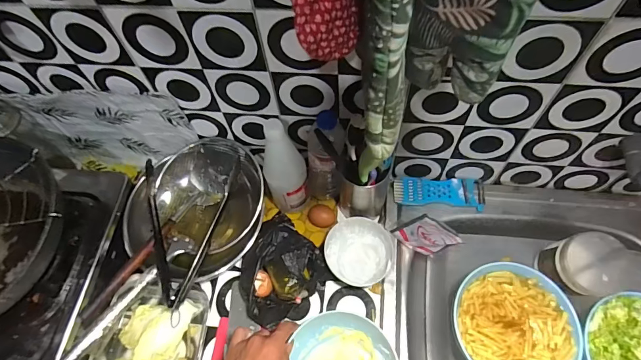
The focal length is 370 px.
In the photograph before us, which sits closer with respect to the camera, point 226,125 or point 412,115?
point 412,115

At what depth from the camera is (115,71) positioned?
577mm

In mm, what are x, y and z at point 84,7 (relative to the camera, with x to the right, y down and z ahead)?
(-300, -219, 473)

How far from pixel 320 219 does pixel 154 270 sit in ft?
0.980

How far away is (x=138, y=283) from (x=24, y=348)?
17.4 cm

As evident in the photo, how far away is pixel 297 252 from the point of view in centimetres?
63.3

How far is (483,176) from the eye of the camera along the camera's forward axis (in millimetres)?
715

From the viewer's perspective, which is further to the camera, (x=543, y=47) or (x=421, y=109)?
(x=421, y=109)

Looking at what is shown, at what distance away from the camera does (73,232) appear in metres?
0.615

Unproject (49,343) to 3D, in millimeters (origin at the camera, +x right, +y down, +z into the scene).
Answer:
(-396, 239, 545)

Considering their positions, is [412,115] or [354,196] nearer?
[412,115]

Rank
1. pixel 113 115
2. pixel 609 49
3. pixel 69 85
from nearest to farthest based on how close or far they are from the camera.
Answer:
pixel 609 49 → pixel 69 85 → pixel 113 115

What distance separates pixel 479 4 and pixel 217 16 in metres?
0.329

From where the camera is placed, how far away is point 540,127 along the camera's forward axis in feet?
1.897

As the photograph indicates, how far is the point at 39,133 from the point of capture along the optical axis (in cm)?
72.5

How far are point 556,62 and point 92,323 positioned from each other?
2.424 ft

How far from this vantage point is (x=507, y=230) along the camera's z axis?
727mm

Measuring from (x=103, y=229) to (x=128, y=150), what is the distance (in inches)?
8.36

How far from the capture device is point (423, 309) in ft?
2.384

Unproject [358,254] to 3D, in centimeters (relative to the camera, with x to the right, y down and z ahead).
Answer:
(7.2, 13.9, 69.7)

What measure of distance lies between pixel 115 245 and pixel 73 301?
0.110m

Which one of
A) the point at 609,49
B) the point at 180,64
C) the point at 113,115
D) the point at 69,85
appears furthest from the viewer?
the point at 113,115

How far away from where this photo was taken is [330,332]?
1.998 feet
